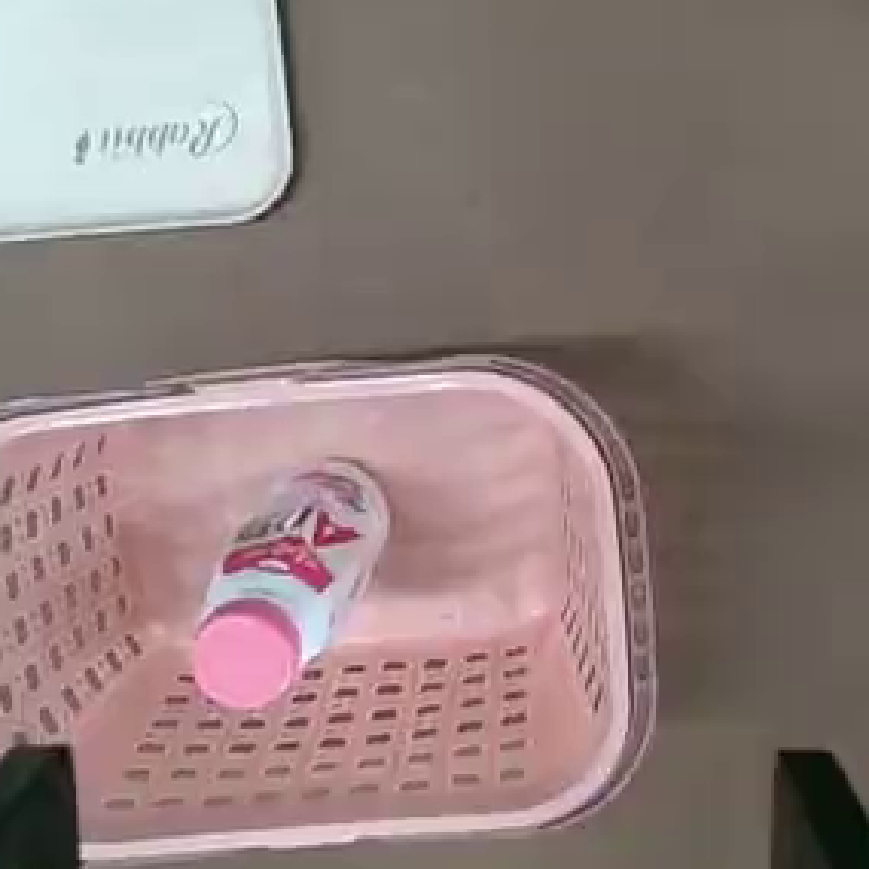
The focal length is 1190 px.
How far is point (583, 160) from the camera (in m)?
0.61
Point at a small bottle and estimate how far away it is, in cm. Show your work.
Position in the image: (297, 562)
Opposite edges: (229, 549), (339, 616)
Apparent size = √((339 − 229)² + (616 − 549)²) = 129 px
Physical size ≈ 5.3 cm
Depth = focal length × physical size ÷ apparent size = 1190 × 5.3 ÷ 129 = 48.9 cm
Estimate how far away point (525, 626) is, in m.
0.64
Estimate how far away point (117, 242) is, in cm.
62.4
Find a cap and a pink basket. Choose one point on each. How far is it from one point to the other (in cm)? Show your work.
Cap: at (251, 641), depth ≈ 44.3 cm
Pink basket: at (480, 693), depth ≈ 58.8 cm
Gap in the image plane ≈ 10.1 cm
Depth gap = 58.8 − 44.3 = 14.5 cm
Distance = √(gap in the image plane² + depth gap²) = √(10.1² + 14.5²) = 17.7 cm
